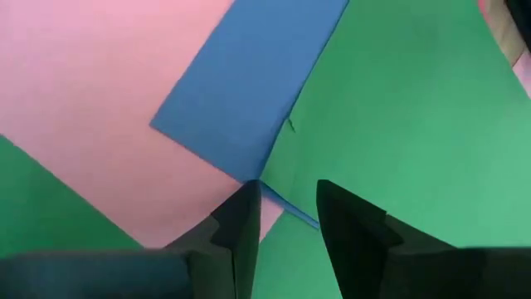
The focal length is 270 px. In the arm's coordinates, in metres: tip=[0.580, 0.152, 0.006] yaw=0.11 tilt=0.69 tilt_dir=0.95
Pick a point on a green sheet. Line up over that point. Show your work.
Green sheet: pixel (51, 221)
Spot straight below the gripper: (283, 195)
Offset right in the picture ~ -0.079 m
Offset up in the picture ~ -0.006 m
Picture right, in the arm's axes = (cos(yaw), sin(yaw)) = (cos(0.11), sin(0.11)) = (0.994, 0.110)
Picture up, in the arm's axes = (-sin(yaw), cos(yaw)) = (-0.110, 0.994)
Move = offset right * picture right + offset up * picture up = -0.079 * (0.994, 0.110) + (-0.006) * (-0.110, 0.994) = (-0.078, -0.015) m
Goal = tip + move = (0.580, 0.152) + (-0.078, -0.015) = (0.502, 0.137) m
Distance to move = sqrt((-0.078)**2 + (-0.015)**2) = 0.079 m
Lined up before the move (within 0.02 m)? 0.079 >= 0.02, so no
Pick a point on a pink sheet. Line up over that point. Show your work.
Pink sheet: pixel (96, 54)
Spot straight below the gripper: (283, 195)
Offset right in the picture ~ -0.071 m
Offset up in the picture ~ 0.045 m
Picture right, in the arm's axes = (cos(yaw), sin(yaw)) = (cos(0.11), sin(0.11)) = (0.994, 0.110)
Picture up, in the arm's axes = (-sin(yaw), cos(yaw)) = (-0.110, 0.994)
Move = offset right * picture right + offset up * picture up = -0.071 * (0.994, 0.110) + 0.045 * (-0.110, 0.994) = (-0.076, 0.037) m
Goal = tip + move = (0.580, 0.152) + (-0.076, 0.037) = (0.504, 0.189) m
Distance to move = sqrt((-0.076)**2 + 0.037**2) = 0.085 m
Lined up before the move (within 0.02 m)? 0.085 >= 0.02, so no
